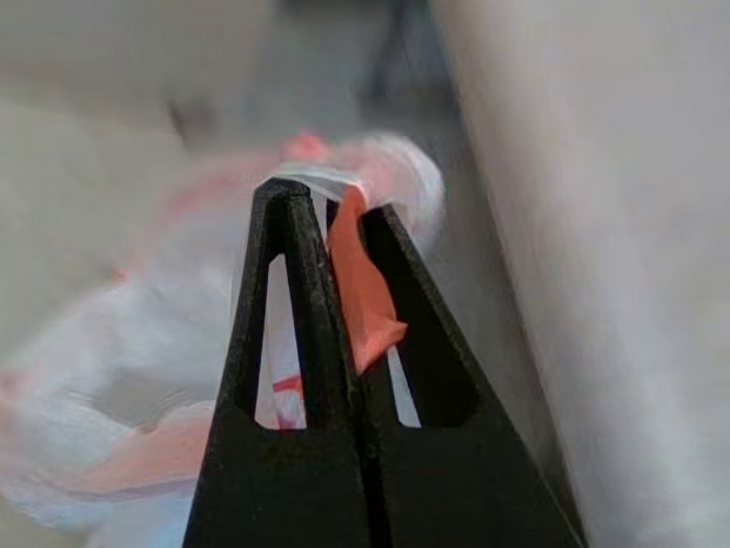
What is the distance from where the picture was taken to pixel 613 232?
420mm

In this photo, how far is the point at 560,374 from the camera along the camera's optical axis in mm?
426

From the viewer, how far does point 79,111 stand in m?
0.796

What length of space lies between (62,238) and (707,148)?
57.8 centimetres

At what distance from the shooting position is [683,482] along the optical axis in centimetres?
38.0

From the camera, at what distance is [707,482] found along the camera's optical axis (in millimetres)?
379

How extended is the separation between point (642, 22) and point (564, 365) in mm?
228

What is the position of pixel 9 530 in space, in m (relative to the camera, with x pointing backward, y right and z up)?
(-0.650, -0.320, -0.232)

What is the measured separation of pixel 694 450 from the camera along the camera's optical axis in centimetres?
38.4

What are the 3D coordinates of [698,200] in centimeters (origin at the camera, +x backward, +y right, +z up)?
(-44.1, 18.2, 4.2)

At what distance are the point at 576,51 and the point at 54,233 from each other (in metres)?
0.528

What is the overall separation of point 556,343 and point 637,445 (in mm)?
65

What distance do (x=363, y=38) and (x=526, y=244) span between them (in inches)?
23.51

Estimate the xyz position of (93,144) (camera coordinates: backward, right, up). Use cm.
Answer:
(-78.6, -30.0, 14.2)

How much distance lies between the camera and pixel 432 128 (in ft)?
3.031

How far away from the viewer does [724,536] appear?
37.1cm

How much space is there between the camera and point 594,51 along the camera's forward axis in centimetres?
46.9
